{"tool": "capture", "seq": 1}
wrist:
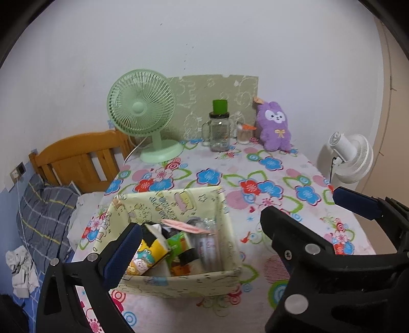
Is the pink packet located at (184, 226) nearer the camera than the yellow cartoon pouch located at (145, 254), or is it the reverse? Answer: the yellow cartoon pouch
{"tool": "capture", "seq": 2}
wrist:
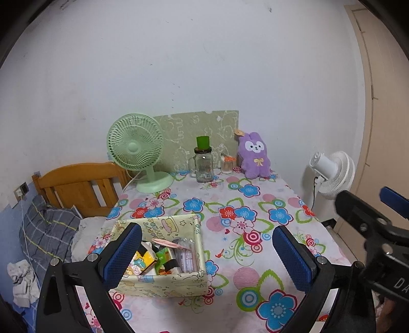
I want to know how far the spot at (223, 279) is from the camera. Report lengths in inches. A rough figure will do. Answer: ~11 in
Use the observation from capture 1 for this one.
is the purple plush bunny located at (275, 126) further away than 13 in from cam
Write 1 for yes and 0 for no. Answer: 1
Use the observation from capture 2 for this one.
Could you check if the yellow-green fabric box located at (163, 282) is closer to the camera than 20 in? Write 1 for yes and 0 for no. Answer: 1
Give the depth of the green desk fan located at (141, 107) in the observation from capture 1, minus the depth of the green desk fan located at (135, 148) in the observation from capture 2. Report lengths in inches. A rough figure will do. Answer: -4 in
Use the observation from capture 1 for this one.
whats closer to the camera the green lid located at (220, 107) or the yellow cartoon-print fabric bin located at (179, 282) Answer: the yellow cartoon-print fabric bin
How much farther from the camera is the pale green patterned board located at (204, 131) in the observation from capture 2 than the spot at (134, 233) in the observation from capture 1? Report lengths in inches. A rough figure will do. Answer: 24 in
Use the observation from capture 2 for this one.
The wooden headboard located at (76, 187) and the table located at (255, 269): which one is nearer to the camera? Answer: the table
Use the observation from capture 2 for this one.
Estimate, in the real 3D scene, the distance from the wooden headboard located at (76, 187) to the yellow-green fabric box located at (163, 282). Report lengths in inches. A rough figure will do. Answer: ~36 in
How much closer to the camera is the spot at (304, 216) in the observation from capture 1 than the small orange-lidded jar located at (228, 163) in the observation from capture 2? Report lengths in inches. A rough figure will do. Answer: 16 in
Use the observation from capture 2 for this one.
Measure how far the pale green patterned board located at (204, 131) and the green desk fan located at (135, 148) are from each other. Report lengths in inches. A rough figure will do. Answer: ~14 in
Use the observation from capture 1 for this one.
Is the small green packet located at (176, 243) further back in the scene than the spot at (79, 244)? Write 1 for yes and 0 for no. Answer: 0
